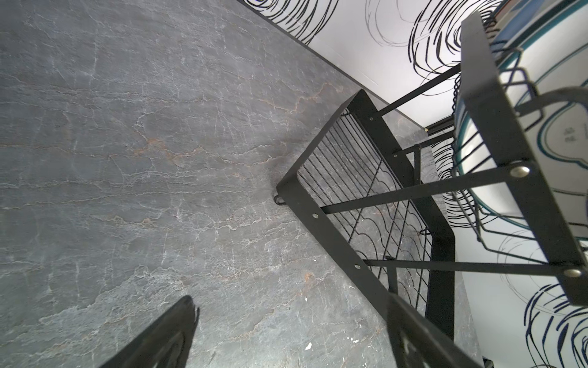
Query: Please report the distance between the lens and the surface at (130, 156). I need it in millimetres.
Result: 213
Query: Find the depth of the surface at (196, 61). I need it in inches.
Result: 11.3
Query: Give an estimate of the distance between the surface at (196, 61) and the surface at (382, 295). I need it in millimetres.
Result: 412
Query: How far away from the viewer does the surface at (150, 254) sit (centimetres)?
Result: 20.4
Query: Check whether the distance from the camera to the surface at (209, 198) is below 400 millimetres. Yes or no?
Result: yes
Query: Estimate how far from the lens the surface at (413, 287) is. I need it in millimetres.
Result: 459
